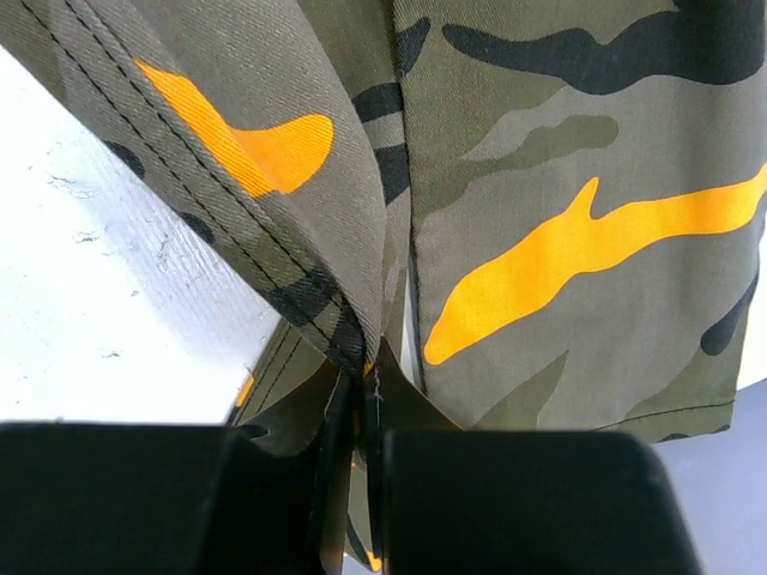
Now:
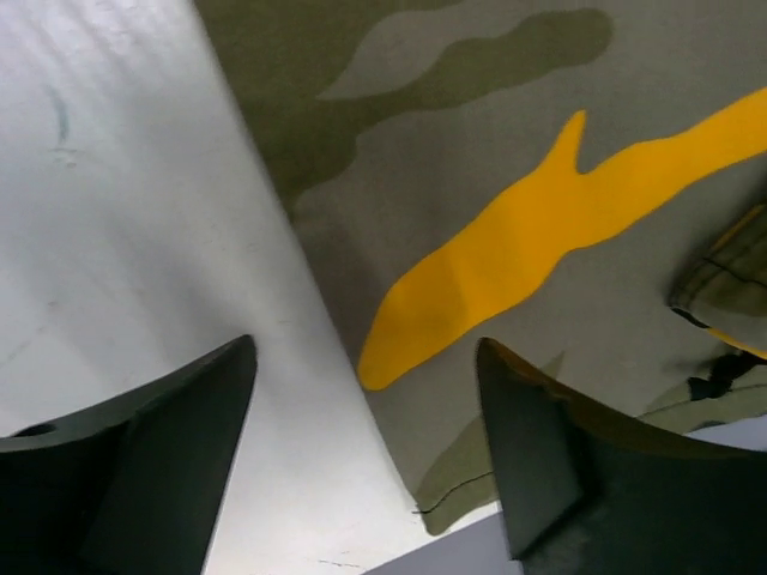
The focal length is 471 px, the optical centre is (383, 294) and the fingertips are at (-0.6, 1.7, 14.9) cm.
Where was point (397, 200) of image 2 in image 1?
[476, 223]
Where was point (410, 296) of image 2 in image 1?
[468, 293]
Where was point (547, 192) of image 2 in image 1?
[569, 228]
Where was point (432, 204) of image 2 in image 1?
[496, 227]
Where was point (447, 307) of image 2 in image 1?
[491, 305]
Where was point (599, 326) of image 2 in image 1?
[596, 335]
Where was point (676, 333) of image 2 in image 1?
[652, 350]
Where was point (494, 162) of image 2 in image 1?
[540, 203]
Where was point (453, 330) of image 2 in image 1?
[492, 324]
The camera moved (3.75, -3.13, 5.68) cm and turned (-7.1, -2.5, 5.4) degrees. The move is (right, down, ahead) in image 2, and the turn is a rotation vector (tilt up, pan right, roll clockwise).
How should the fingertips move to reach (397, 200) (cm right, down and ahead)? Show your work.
In image 1: (476, 223)
Lens distortion: small
Corrected for the turn = (476, 223) rotated by (7.1, 2.5, -5.4) degrees = (490, 151)
Parallax in x = 490 - 397 = 93 px
Pixels from centre = 490 - 383 = 107 px
Depth = (focal length · move right - pixels from centre · move ahead) / parallax = (471 · 3.75 - 107 · 5.68) / 93 = (1766.25 - 607.76) / 93 = 1158.49 / 93 = 12.5 cm
Right of the camera = (x - centre x) · depth / focal length = (397 - 383) · 12.5 / 471 = 0.4 cm
Down from the camera = (y - centre y) · depth / focal length = (200 - 294) · 12.5 / 471 = -2.5 cm
From the fingertips = (right, down, depth) - fingertips = (0.4, -2.5, 12.5) - (-0.6, 1.7, 14.9) = (1.0, -4.2, -2.4) cm
Is that point where the fingertips would close? no
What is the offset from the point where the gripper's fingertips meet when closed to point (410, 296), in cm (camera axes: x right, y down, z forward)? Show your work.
In image 1: (468, 293)
Lens distortion: small
Corrected for the turn = (468, 293) rotated by (7.1, 2.5, -5.4) degrees = (487, 225)
Parallax in x = 487 - 410 = 77 px
Pixels from centre = 487 - 383 = 104 px
Depth = (focal length · move right - pixels from centre · move ahead) / parallax = (471 · 3.75 - 104 · 5.68) / 77 = (1766.25 - 590.72) / 77 = 1175.53 / 77 = 15.3 cm
Right of the camera = (x - centre x) · depth / focal length = (410 - 383) · 15.3 / 471 = 0.9 cm
Down from the camera = (y - centre y) · depth / focal length = (296 - 294) · 15.3 / 471 = 0.1 cm
From the fingertips = (right, down, depth) - fingertips = (0.9, 0.1, 15.3) - (-0.6, 1.7, 14.9) = (1.5, -1.6, 0.4) cm
Is that point where the fingertips would close? maybe
